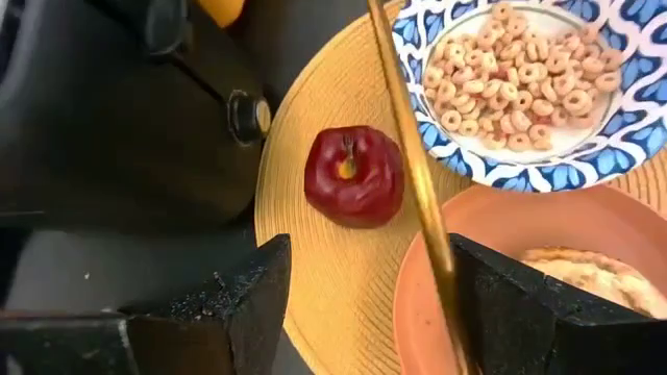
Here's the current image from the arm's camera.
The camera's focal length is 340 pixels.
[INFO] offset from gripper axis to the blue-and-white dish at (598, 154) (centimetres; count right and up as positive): 14.5, 0.8
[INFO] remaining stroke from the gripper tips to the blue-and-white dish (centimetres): 9.8
